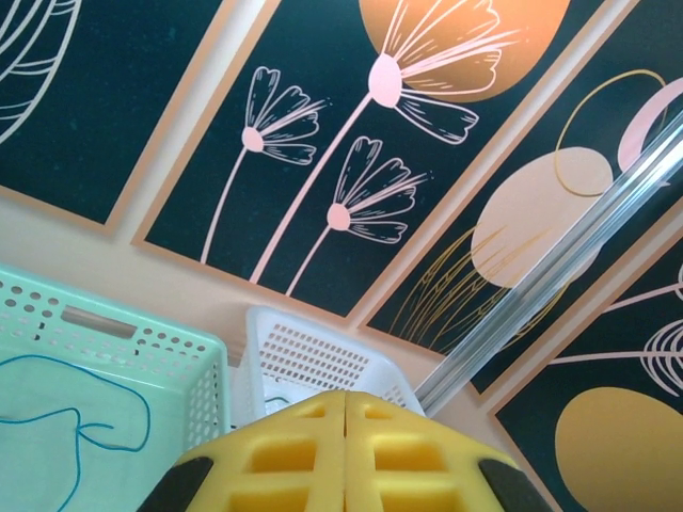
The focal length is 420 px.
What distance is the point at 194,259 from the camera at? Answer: 514 mm.
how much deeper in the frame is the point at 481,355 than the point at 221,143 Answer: 308 mm.
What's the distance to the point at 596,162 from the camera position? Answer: 626 mm.
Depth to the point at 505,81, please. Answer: 508 mm.
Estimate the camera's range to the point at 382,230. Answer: 577 mm.
